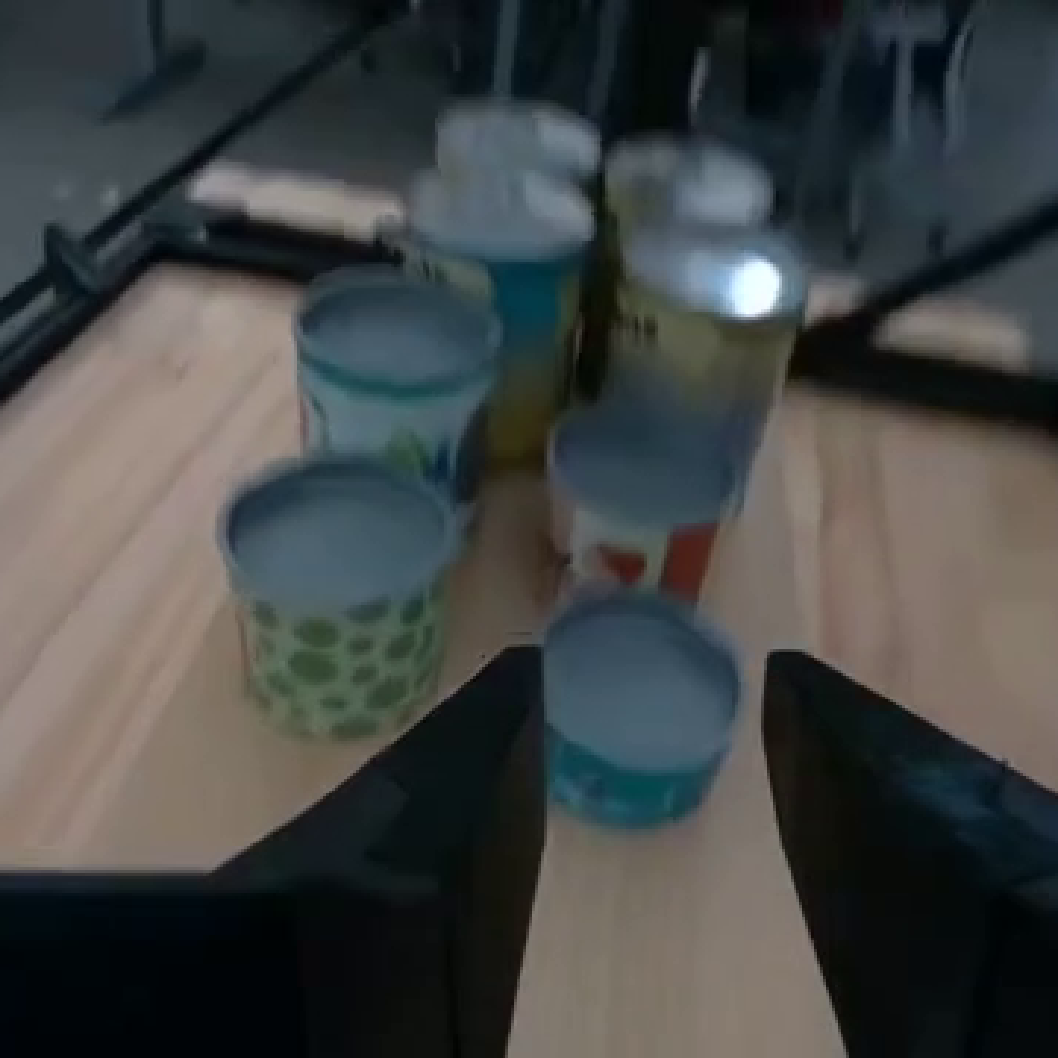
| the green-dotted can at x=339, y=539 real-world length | 8.2 cm |
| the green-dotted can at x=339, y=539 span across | 5.4 cm |
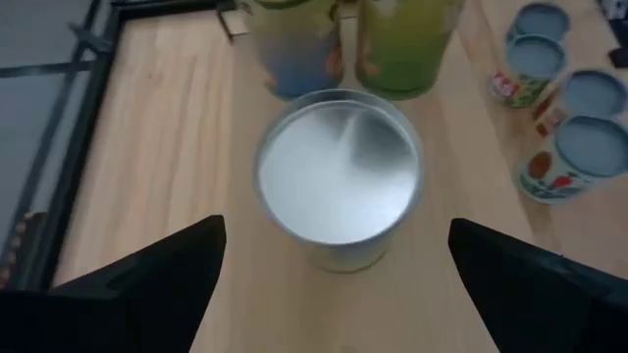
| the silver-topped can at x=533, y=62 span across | 5.8 cm |
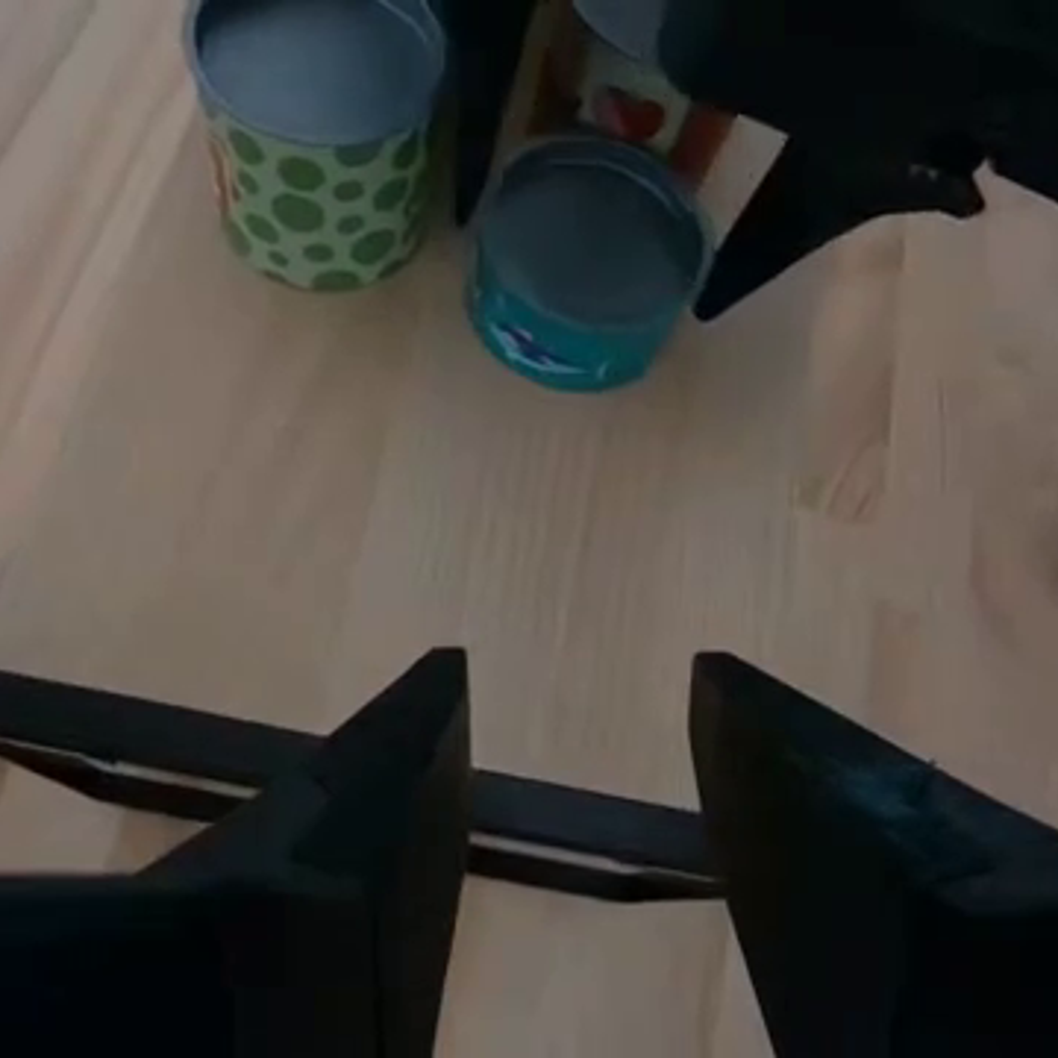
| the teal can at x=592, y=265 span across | 6.0 cm |
